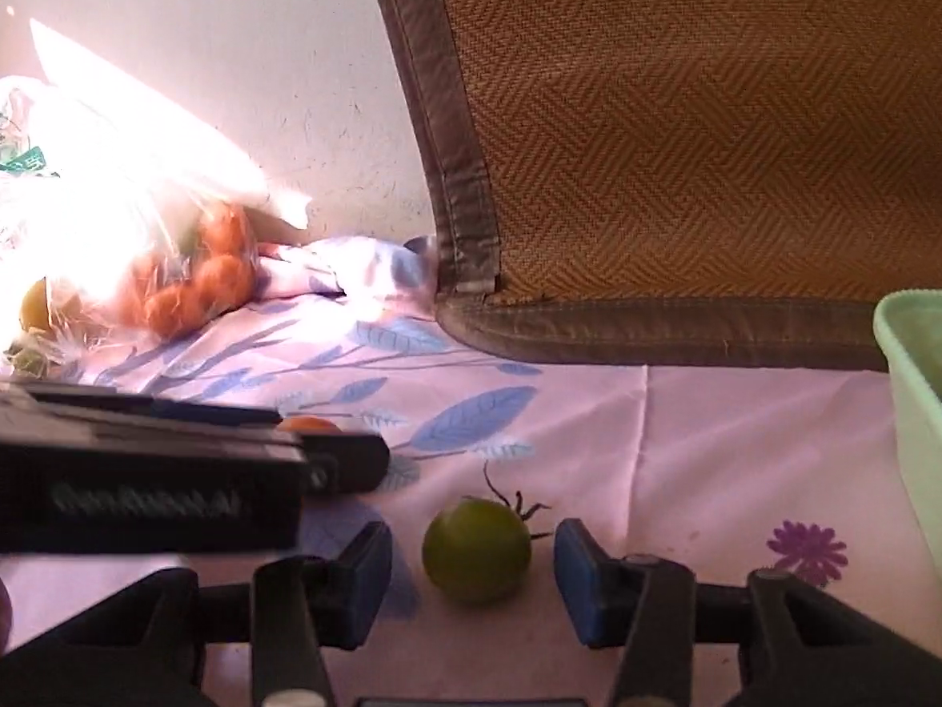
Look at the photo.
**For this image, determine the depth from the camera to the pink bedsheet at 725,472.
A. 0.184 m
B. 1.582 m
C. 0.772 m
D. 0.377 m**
A

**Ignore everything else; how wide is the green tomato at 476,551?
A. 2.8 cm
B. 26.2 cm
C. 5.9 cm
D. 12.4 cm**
A

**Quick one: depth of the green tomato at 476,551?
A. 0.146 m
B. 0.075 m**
A

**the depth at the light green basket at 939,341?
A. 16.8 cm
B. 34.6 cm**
A

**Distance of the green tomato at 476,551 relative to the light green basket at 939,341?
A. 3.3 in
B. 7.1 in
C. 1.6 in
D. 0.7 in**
B

